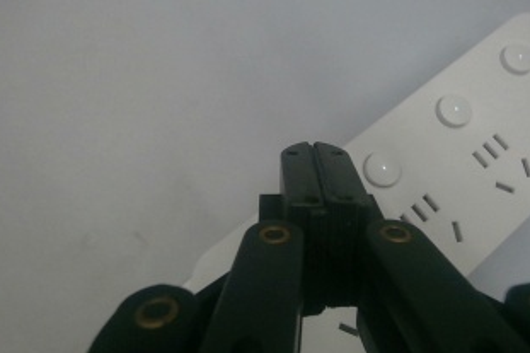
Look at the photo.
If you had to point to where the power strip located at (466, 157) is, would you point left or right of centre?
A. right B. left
A. right
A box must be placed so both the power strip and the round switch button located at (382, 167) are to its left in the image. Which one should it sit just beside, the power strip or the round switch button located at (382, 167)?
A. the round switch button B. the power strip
B. the power strip
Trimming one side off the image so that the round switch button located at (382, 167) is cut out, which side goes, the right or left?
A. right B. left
A. right
